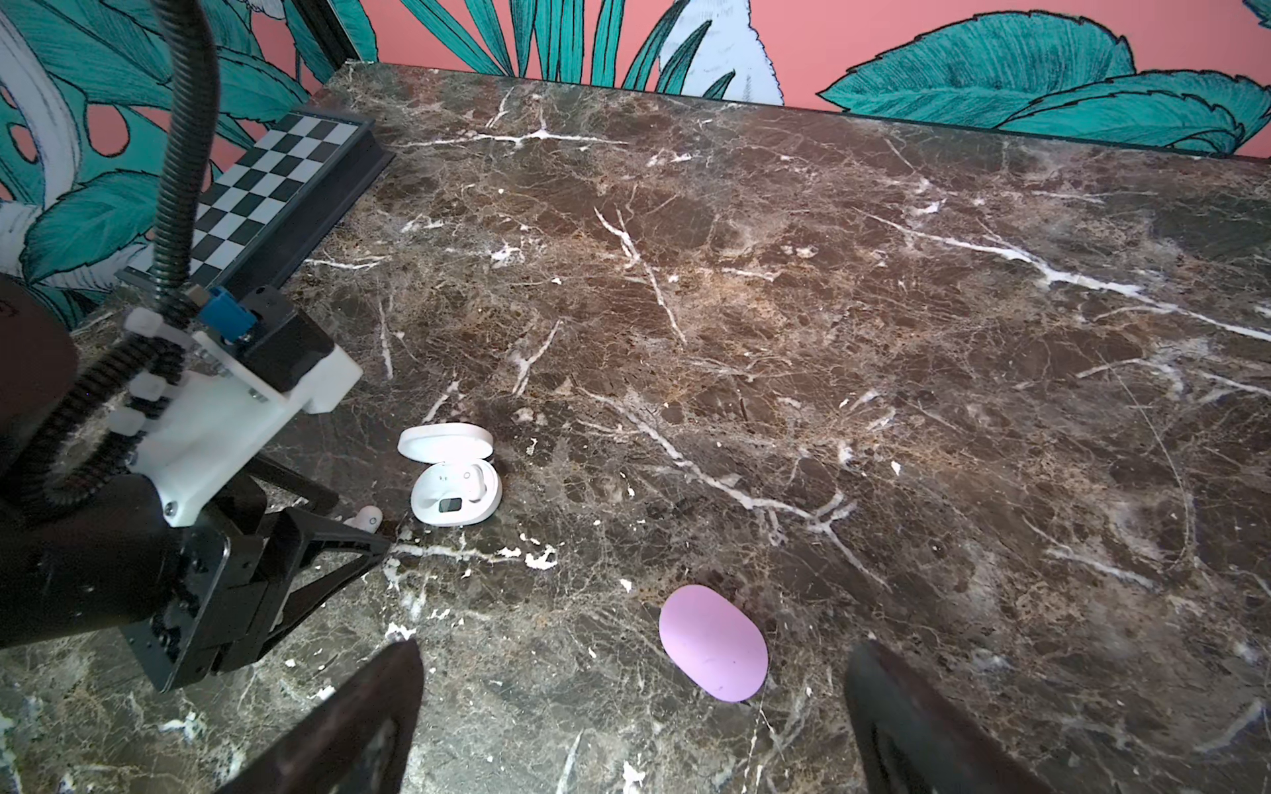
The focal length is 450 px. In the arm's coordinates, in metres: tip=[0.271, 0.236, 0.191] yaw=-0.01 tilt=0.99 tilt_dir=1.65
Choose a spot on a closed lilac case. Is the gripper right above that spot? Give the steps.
Closed lilac case: at (713, 642)
Going straight down, the gripper lands at: (672, 677)
Gap right in the image ~ 0.023 m
Gap up in the image ~ 0.013 m
Image right, in the arm's axes = (cos(yaw), sin(yaw)) = (cos(-0.01), sin(-0.01)) = (1.000, -0.010)
Image up, in the arm's axes = (-sin(yaw), cos(yaw)) = (0.010, 1.000)
Move = gap right * image right + gap up * image up = 0.023 * (1.000, -0.010) + 0.013 * (0.010, 1.000) = (0.023, 0.013) m
New position = tip + move = (0.271, 0.236) + (0.023, 0.013) = (0.294, 0.249) m
Distance to move = sqrt(0.023**2 + 0.013**2) = 0.026 m
Lined up (within 0.02 m)? 0.026 >= 0.02, so no
